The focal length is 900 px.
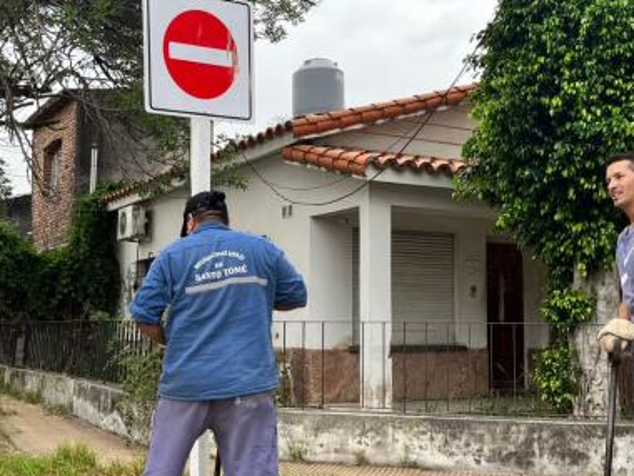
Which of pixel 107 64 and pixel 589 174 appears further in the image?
pixel 107 64

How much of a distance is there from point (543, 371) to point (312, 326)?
2938 mm

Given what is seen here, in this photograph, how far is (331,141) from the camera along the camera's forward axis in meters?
10.4

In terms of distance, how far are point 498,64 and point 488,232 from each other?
143 inches

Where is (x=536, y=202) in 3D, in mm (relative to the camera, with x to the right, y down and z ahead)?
(1923, -305, 8061)

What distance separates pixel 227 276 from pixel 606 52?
489cm

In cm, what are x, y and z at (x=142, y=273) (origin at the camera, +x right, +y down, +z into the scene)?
(-284, 57, 1440)

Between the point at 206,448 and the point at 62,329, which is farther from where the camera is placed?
the point at 62,329

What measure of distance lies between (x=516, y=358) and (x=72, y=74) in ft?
17.0

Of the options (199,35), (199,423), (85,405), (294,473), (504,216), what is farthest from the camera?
(85,405)

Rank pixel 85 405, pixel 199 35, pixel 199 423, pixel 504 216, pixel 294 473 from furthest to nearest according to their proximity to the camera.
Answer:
pixel 85 405, pixel 504 216, pixel 294 473, pixel 199 35, pixel 199 423

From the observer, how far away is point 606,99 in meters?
7.55

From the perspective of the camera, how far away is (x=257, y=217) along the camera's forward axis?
1126cm

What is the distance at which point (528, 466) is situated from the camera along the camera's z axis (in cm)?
713

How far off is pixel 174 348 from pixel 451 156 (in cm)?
815

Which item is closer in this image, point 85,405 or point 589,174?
point 589,174

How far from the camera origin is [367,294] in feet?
30.0

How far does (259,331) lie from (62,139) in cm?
1488

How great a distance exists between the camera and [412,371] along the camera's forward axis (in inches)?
406

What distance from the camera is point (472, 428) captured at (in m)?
7.28

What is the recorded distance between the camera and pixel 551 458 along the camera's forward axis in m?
7.08

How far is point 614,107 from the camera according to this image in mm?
7355

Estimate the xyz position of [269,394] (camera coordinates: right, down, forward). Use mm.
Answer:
(-203, 666, 3780)
